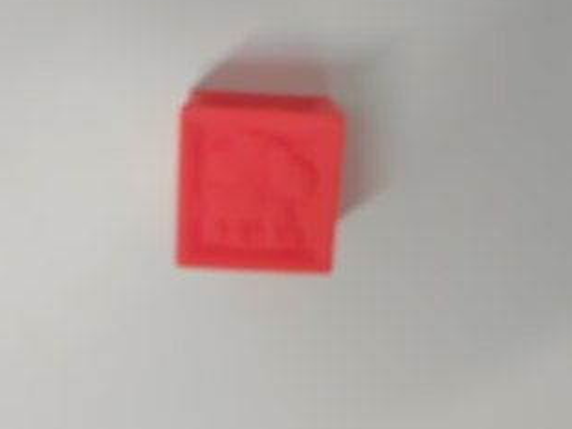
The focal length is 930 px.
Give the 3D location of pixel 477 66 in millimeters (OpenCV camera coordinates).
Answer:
(72, -56, 350)

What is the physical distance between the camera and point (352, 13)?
1.129 feet

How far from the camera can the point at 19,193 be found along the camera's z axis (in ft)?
1.159

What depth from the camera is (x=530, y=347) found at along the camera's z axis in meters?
0.376

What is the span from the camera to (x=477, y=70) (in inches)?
13.80

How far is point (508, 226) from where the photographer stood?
1.195 feet

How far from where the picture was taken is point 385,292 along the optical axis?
1.209 ft

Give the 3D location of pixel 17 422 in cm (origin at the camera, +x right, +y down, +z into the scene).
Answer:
(-11.4, 8.8, 37.3)

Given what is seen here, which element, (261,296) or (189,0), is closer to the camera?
(189,0)

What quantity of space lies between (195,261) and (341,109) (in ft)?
0.287

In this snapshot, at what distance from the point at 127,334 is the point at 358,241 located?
0.335 feet

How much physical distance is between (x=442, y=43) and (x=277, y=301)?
11.9 centimetres

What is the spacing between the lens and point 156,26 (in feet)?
1.124

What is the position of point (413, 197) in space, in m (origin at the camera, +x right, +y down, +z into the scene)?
(0.050, -0.007, 0.361)

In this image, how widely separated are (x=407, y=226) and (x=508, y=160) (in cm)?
4.6

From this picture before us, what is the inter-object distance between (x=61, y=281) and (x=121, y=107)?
7.5cm

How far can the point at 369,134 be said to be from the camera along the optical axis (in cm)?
35.5

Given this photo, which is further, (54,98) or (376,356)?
(376,356)

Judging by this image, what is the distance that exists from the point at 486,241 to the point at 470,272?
1.4 cm

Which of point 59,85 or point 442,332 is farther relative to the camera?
point 442,332

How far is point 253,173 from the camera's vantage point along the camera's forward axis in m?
0.308
